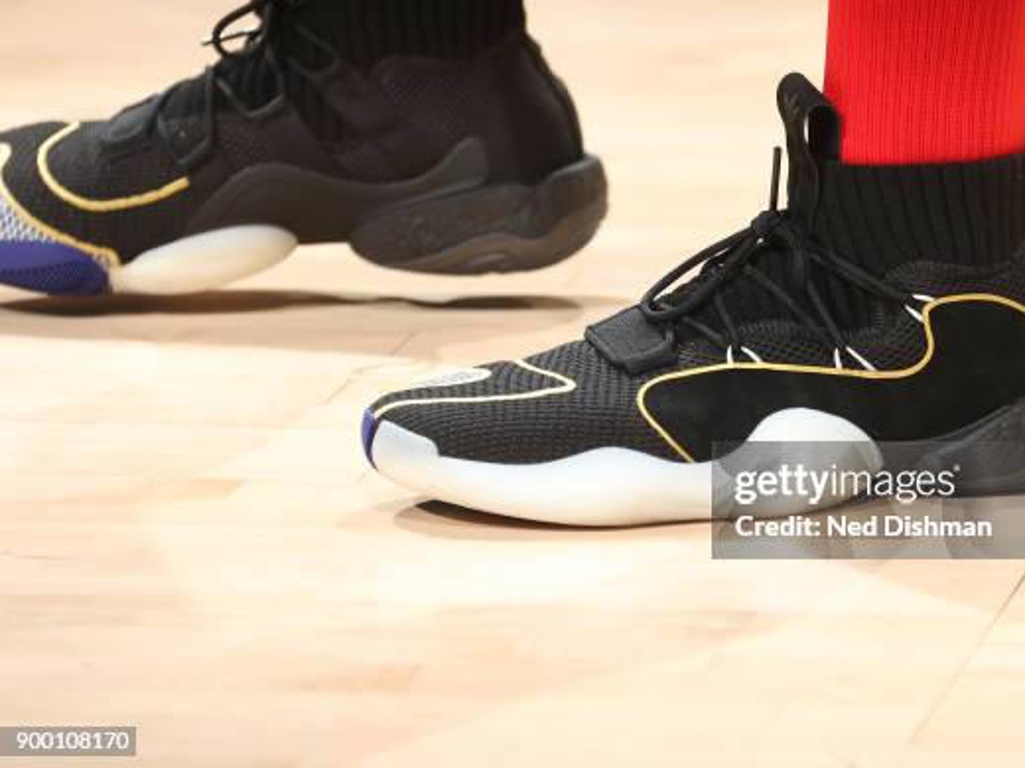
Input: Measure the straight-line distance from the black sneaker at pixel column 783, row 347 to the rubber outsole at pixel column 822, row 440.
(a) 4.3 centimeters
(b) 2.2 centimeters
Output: a
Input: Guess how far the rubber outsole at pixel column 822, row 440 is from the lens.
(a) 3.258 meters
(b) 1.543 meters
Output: b
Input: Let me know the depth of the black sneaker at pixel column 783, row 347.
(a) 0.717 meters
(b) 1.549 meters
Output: b
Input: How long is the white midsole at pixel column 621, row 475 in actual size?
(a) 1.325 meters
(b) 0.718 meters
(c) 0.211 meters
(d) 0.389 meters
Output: c
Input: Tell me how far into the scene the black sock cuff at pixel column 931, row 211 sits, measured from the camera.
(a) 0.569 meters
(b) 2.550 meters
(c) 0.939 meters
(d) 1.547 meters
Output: d
